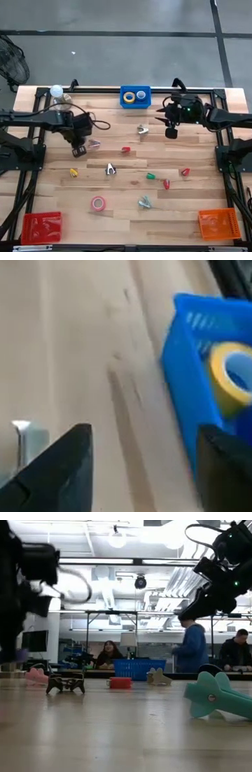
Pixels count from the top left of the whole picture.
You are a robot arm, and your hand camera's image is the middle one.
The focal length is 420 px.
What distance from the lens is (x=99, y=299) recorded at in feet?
1.168

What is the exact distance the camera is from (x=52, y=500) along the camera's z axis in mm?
67

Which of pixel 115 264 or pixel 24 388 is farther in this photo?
pixel 115 264

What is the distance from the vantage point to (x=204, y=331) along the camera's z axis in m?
0.335

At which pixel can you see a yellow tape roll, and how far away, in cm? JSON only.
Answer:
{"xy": [243, 371], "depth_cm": 35.1}

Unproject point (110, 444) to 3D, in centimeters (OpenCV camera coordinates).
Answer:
(-1.1, 3.8, 28.1)

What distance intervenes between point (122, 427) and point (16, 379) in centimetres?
7.9

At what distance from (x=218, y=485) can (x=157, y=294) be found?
12.52 inches

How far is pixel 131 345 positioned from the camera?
1.114 feet

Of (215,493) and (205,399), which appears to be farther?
(205,399)

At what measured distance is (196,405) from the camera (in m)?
0.280

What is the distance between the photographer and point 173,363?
31.6 centimetres

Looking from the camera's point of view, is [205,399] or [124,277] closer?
[205,399]

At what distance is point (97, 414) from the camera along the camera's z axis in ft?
0.954

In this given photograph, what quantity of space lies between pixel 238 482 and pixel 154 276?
0.346 m

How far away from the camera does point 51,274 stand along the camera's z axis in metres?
0.352

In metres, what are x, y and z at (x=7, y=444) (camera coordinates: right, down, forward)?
(-0.072, 0.035, 0.255)
